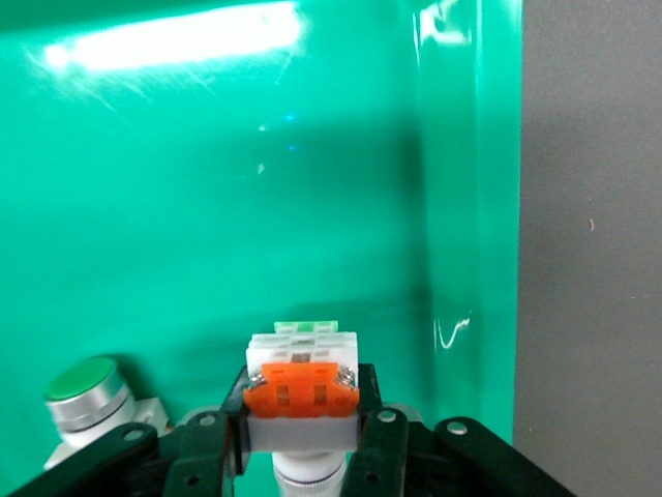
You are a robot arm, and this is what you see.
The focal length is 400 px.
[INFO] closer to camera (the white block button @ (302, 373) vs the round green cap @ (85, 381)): white block button
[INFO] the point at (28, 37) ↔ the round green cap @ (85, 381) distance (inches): 5
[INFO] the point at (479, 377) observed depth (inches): 6
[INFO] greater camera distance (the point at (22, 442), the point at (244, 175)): point at (22, 442)
